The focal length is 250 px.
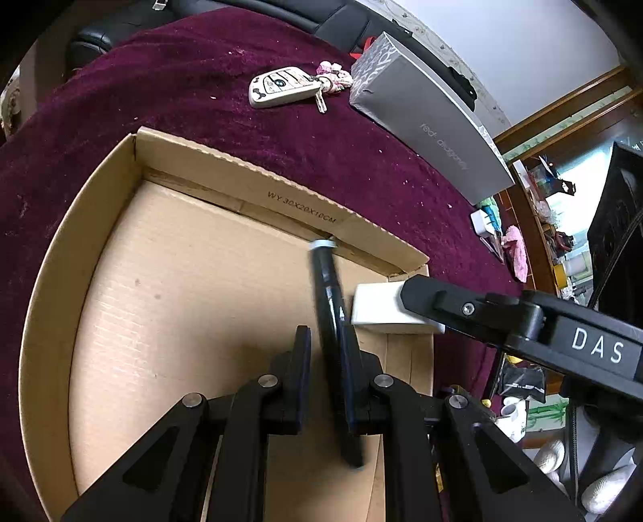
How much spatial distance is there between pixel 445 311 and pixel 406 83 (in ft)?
0.857

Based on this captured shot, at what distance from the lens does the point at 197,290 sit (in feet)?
0.371

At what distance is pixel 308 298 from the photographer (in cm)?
14.6

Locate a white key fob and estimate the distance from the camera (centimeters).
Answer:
(282,93), 17.8 centimeters

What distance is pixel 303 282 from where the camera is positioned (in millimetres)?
147

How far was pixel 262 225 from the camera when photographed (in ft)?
0.472

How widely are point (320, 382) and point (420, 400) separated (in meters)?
0.076

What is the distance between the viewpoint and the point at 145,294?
9.7cm

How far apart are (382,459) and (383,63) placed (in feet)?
1.233

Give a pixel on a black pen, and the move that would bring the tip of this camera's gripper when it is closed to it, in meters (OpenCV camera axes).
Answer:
(326,289), offset (0.003, -0.024, 0.013)

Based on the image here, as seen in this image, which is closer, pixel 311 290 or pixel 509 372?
pixel 311 290

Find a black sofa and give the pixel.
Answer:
(282, 17)

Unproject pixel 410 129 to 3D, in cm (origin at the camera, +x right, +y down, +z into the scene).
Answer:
(11.5, -18.6, 27.1)

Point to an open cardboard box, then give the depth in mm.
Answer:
(241, 187), 116 mm

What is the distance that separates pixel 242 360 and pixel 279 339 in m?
0.024

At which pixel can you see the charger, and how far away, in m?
(378,309), 0.139 m

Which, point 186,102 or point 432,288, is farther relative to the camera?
point 186,102

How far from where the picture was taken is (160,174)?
107 mm

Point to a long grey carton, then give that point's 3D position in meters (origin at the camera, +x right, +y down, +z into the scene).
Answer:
(435, 124), at (0.145, -0.189, 0.253)

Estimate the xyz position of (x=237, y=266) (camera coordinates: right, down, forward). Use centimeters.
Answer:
(-4.6, -0.3, 12.8)

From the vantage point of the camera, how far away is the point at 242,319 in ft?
0.399

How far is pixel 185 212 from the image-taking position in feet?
0.393

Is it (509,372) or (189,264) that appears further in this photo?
(509,372)
